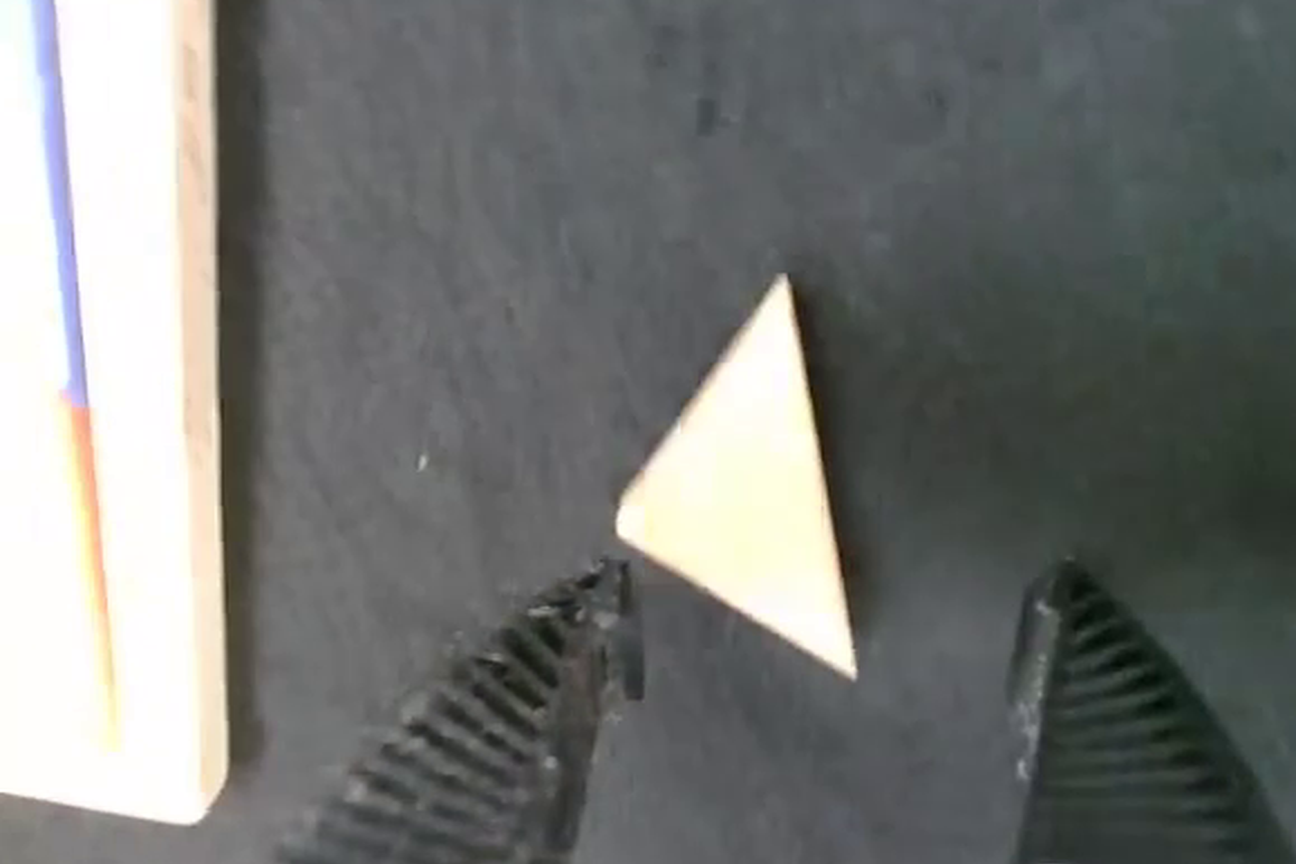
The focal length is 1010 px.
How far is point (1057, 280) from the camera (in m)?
0.11
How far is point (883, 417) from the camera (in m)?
0.12
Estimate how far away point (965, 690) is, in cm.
13.5
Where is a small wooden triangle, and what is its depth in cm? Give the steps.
Position in the image: (750, 495)
Endpoints: (619, 511), (824, 476)
Size in pixels = √((824 − 619)² + (511 − 476)²) = 208 px
True size ≈ 2.5 cm
Depth = focal length × true size ÷ size in pixels = 1010 × 2.5 ÷ 208 = 12.1 cm
